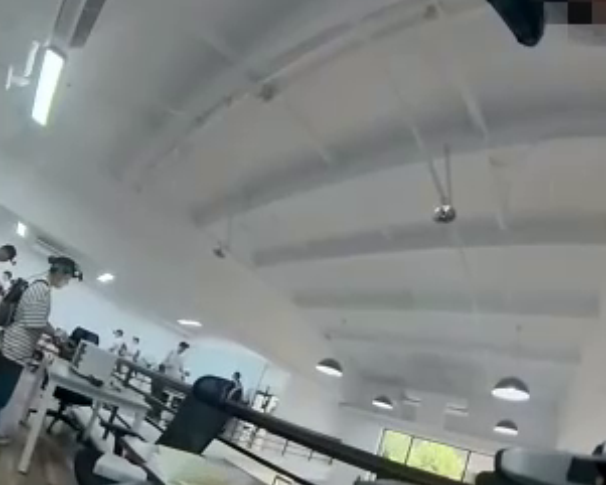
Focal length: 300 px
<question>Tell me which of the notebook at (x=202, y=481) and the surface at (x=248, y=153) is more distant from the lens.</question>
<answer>the surface at (x=248, y=153)</answer>
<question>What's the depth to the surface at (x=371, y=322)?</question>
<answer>around 5.83 m</answer>
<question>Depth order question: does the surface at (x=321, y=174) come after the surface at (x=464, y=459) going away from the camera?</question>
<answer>no</answer>
